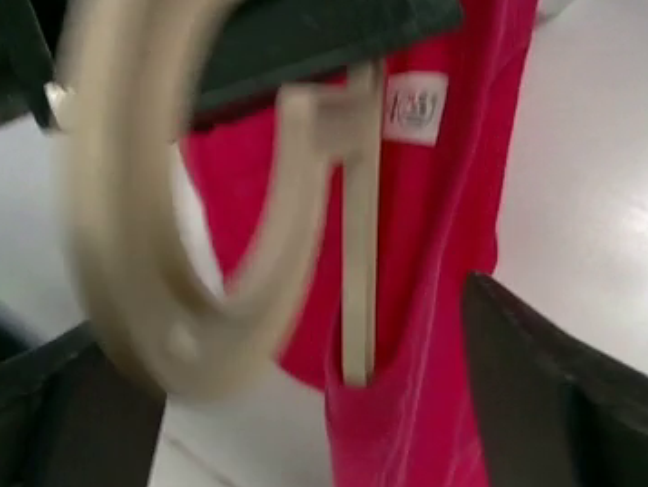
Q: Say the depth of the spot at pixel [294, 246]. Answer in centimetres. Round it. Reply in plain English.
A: Along the camera's viewing axis, the spot at pixel [294, 246] is 13 cm out.
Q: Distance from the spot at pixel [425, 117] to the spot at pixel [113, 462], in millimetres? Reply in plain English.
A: The spot at pixel [113, 462] and the spot at pixel [425, 117] sit about 120 mm from each other.
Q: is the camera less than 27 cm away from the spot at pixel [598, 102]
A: No.
